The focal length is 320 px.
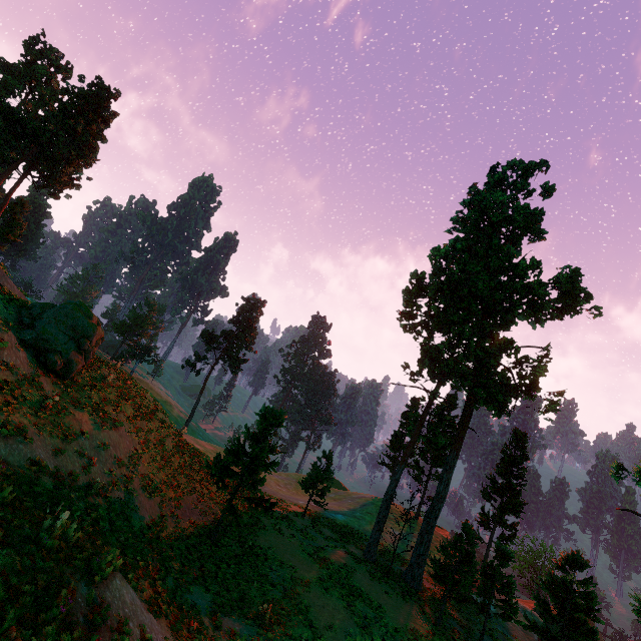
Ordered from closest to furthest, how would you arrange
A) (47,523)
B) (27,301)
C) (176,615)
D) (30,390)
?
(47,523), (176,615), (30,390), (27,301)

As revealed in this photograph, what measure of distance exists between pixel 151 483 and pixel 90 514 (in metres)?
7.88

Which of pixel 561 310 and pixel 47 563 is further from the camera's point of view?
pixel 561 310

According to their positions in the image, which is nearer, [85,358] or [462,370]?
[85,358]

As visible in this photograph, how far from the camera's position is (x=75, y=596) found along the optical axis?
21.7 ft

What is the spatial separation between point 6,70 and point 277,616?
69.3 meters

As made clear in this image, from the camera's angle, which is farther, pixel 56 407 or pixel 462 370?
pixel 462 370

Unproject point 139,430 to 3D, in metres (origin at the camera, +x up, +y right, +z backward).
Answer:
(-6.98, -11.51, -20.41)

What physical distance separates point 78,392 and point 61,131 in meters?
32.6

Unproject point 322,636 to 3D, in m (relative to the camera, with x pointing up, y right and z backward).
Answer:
(-15.88, 0.08, -16.11)

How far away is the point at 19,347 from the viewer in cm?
1510

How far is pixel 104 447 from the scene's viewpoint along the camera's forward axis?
1614 cm

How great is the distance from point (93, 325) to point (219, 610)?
15.8m

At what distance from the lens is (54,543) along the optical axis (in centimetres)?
741

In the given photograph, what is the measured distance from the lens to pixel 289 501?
116 feet

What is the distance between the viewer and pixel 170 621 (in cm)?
1104

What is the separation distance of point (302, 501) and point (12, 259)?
88.7m

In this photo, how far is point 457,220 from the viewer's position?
3350cm

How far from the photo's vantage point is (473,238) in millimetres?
31453

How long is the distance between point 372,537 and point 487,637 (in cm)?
1009

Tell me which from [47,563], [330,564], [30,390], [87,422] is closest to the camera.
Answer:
[47,563]

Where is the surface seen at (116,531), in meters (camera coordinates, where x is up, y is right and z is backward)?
(-8.16, -7.88, -12.40)

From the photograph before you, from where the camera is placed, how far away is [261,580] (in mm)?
18359
